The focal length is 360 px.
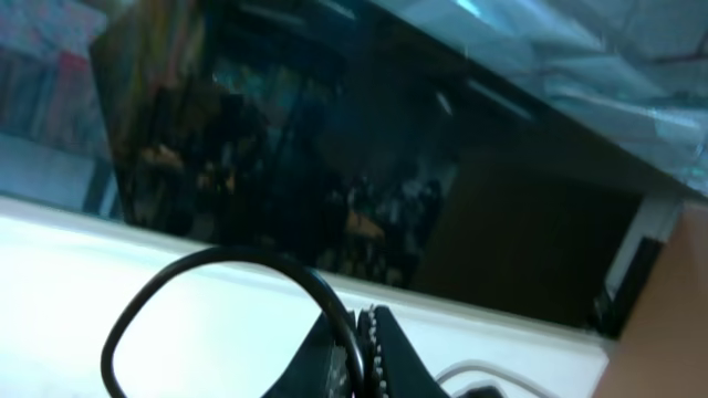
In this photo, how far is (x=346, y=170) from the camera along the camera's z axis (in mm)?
625

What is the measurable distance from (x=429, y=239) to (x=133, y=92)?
1.819 feet

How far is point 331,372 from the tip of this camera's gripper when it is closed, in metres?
0.029

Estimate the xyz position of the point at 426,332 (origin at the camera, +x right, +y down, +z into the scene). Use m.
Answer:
(0.131, 0.250, 0.675)

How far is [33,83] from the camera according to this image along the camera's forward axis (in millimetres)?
456

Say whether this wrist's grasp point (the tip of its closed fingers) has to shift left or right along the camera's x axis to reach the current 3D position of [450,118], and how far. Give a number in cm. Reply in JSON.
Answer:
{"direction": "right", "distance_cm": 17.5}

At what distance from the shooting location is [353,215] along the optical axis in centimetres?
64.9

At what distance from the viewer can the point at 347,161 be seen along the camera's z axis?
0.622 metres

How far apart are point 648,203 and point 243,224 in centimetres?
97.9

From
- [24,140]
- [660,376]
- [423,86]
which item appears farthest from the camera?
[660,376]

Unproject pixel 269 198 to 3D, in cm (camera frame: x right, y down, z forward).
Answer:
(-14.4, -0.2, 59.3)

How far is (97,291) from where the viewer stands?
473mm

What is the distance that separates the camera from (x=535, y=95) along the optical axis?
714 mm

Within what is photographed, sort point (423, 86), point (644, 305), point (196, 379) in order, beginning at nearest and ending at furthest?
point (196, 379)
point (423, 86)
point (644, 305)

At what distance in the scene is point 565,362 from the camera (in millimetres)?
839

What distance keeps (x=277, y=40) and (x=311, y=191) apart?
24.2 cm

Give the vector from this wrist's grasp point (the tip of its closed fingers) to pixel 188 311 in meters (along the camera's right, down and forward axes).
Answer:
(-0.243, 0.129, 0.424)

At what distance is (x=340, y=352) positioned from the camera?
2.96 inches

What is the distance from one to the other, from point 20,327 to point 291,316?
0.347 meters

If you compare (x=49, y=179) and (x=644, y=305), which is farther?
(x=644, y=305)

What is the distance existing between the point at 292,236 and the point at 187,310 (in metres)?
0.196

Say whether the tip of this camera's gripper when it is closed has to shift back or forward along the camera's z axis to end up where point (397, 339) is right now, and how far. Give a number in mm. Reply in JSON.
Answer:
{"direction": "back", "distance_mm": 21}

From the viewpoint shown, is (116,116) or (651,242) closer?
(116,116)

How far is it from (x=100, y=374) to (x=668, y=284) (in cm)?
112.2

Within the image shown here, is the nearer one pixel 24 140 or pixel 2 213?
pixel 2 213

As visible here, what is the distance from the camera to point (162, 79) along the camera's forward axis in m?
0.503

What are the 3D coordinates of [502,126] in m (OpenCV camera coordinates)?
(0.288, -0.144, 0.706)
